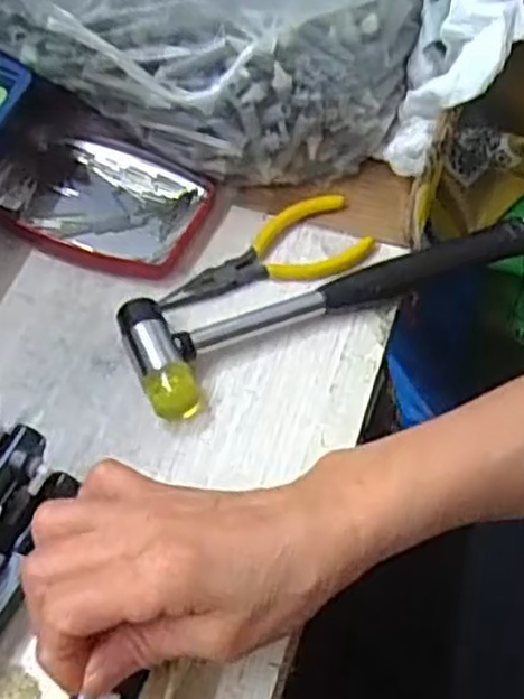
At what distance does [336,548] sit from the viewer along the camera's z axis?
12.04 inches

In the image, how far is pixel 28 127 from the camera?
20.34 inches

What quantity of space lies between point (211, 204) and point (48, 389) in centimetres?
14.6

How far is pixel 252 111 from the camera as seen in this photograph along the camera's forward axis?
45.8 centimetres

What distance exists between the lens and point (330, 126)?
18.76 inches

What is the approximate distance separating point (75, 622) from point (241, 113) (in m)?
0.279

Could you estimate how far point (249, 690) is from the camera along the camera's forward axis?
35.1 centimetres

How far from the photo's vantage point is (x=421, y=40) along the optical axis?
1.600ft

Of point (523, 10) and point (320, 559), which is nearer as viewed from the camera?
point (320, 559)

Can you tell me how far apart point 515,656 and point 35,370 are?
279 millimetres

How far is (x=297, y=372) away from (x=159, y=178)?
155 mm

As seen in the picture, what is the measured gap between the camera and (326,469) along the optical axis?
33.6 centimetres

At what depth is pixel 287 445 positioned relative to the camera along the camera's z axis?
16.32 inches

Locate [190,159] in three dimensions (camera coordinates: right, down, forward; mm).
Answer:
(-40, -107, 479)

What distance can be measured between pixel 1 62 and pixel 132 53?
8.3 centimetres

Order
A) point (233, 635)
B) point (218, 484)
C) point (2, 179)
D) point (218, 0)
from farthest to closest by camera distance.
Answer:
point (2, 179) → point (218, 0) → point (218, 484) → point (233, 635)

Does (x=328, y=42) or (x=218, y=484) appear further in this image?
(x=328, y=42)

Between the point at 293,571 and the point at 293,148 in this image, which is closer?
the point at 293,571

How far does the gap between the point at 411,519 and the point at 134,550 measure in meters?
0.101

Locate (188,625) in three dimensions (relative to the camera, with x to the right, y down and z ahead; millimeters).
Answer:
(-24, 93, 296)

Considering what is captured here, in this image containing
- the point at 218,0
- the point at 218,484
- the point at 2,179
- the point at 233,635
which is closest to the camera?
the point at 233,635

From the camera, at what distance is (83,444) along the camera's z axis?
415mm

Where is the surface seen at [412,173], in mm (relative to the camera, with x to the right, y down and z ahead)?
(87, -102, 487)
